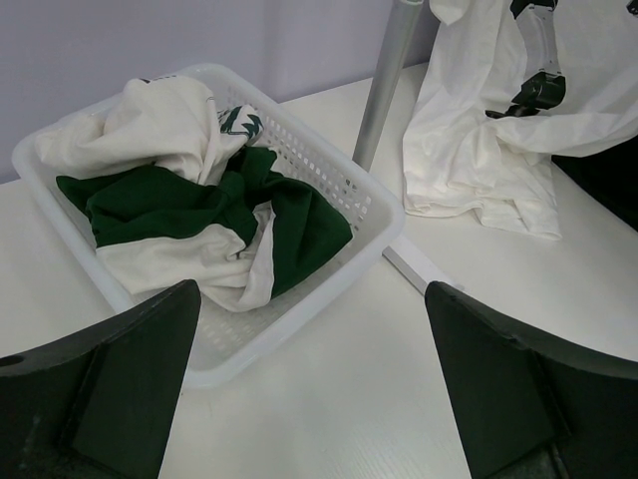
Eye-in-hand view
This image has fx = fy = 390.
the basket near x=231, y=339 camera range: 40.0 cm
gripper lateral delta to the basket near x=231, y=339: left 9.0 cm
